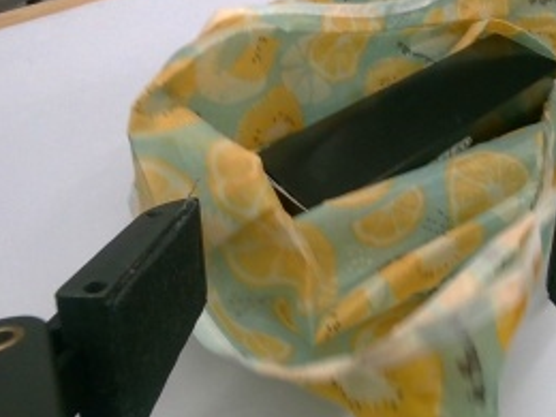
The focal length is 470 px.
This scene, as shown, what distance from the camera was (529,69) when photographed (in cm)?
24.6

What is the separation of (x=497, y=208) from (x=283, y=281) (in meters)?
0.09

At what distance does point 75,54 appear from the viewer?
37.9cm

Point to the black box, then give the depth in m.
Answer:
[411, 116], 0.221 m

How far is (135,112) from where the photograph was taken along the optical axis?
0.17 m

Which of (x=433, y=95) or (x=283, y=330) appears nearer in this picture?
(x=283, y=330)

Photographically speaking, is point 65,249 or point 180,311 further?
point 65,249

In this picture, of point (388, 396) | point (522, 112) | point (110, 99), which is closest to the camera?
point (388, 396)

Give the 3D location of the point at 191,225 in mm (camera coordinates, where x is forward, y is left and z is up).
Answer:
(95, 17, -3)

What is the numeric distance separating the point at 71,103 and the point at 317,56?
0.622 ft

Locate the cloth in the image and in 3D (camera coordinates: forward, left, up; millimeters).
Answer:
(379, 229), at (179, -40, -8)

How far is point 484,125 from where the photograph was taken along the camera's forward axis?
0.23 meters

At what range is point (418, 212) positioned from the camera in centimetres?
18.4

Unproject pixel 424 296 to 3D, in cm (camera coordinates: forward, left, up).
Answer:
(16.2, -5.2, -3.1)

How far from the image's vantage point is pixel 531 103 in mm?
247

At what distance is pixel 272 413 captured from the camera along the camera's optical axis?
0.603 ft

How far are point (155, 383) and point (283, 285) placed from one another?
7.9 cm

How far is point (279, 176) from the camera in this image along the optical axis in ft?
0.65

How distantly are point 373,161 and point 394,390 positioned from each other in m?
0.10
